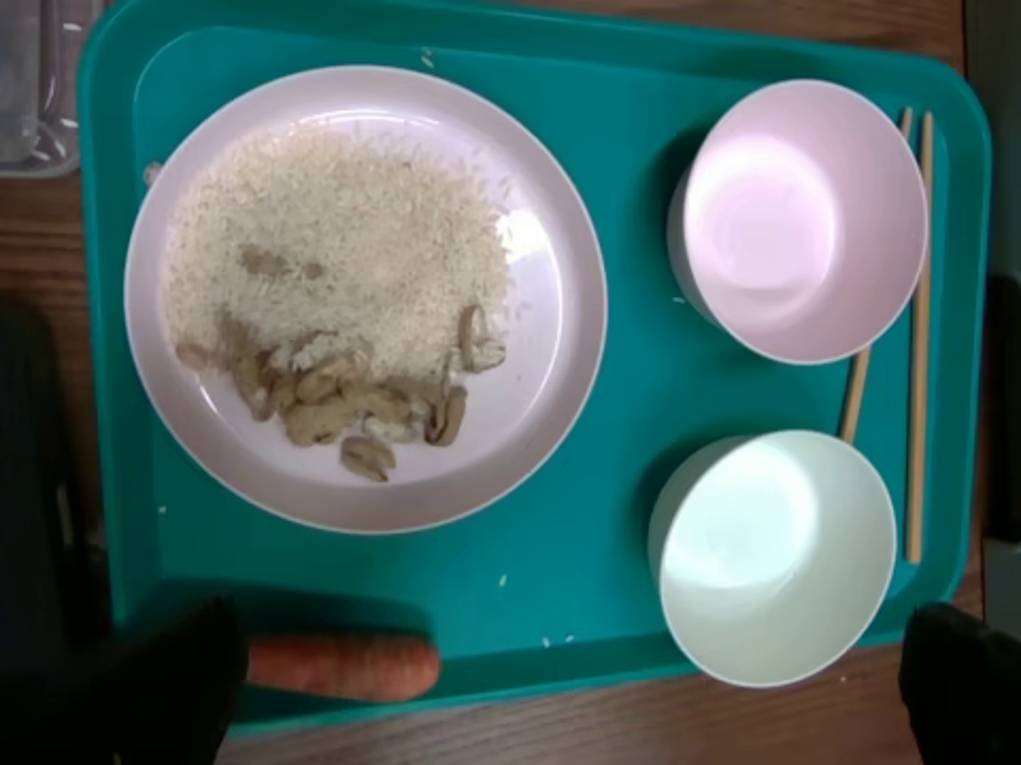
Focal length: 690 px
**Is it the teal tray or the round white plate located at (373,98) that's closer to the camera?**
the round white plate

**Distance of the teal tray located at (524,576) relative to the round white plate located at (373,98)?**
217 millimetres

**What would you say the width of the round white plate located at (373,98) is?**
185 millimetres

